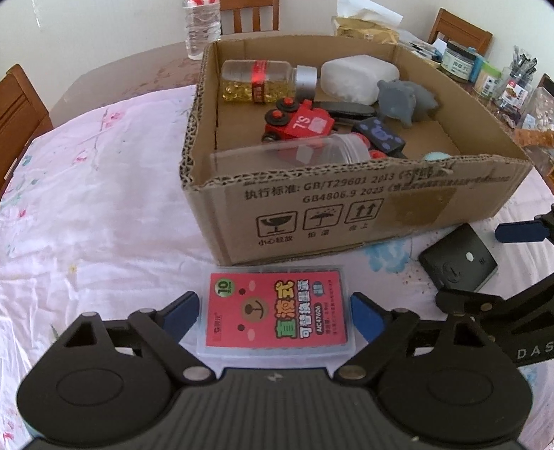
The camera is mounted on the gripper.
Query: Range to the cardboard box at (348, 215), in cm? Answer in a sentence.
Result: From where the picture was taken, the cardboard box at (348, 215) is about 13.8 centimetres away.
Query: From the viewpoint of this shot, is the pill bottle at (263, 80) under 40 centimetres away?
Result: yes
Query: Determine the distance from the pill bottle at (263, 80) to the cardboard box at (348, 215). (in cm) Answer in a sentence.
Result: The straight-line distance between the pill bottle at (263, 80) and the cardboard box at (348, 215) is 16.2 centimetres.
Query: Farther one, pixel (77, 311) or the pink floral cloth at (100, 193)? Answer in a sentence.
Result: Seen from the camera, of pixel (77, 311) and the pink floral cloth at (100, 193) the further one is the pink floral cloth at (100, 193).
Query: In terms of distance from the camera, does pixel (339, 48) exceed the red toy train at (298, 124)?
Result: yes
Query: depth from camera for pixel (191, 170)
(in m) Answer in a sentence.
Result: Pixel (191, 170) is at a depth of 0.108 metres.
